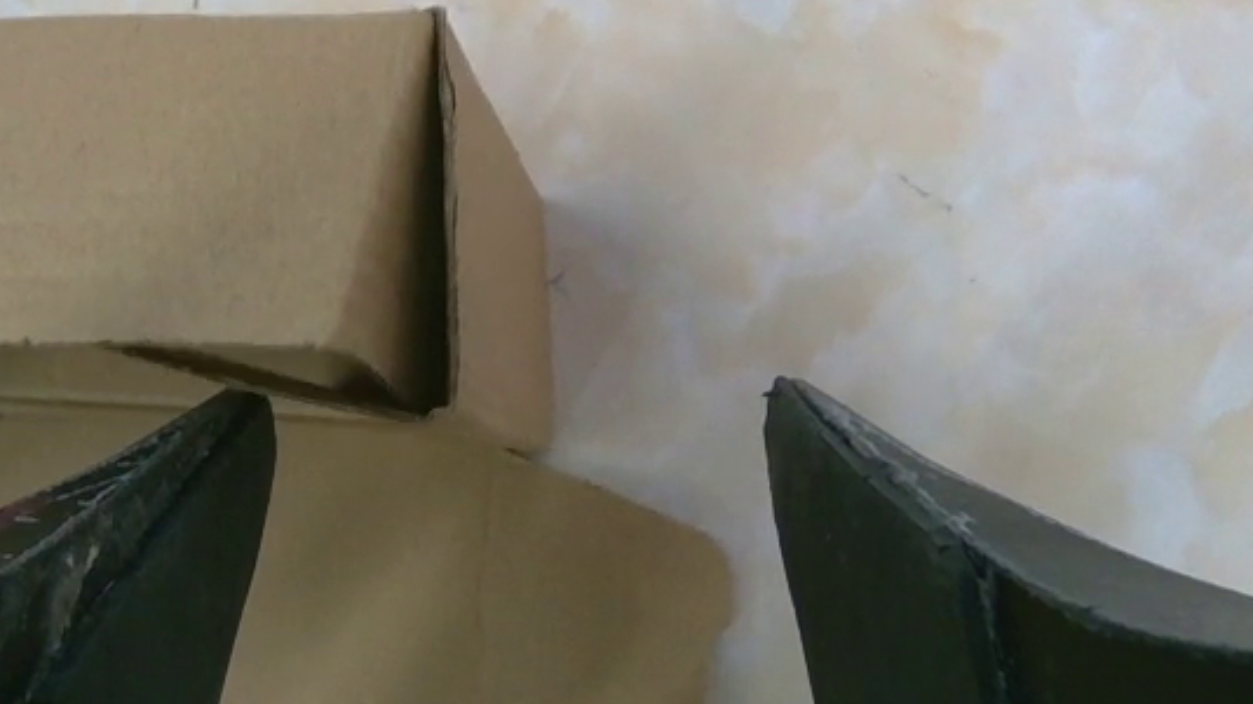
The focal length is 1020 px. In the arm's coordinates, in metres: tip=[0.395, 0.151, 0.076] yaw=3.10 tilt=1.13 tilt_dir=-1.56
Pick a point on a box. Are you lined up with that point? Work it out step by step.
Box: at (160, 202)
Where the gripper would land if it went straight down: (528, 416)
Offset right in the image ≈ -0.037 m
Offset up in the image ≈ 0.019 m
Image right, in the arm's axes = (cos(yaw), sin(yaw)) = (cos(3.10), sin(3.10)) = (-0.999, 0.042)
Image up, in the arm's axes = (-sin(yaw), cos(yaw)) = (-0.042, -0.999)
Move = offset right × image right + offset up × image up = -0.037 × (-0.999, 0.042) + 0.019 × (-0.042, -0.999) = (0.036, -0.021) m
New position = tip + move = (0.395, 0.151) + (0.036, -0.021) = (0.431, 0.130) m
Distance to move = √(0.036² + (-0.021)²) = 0.042 m
Lined up (within 0.02 m)? 0.042 ≥ 0.02, so no
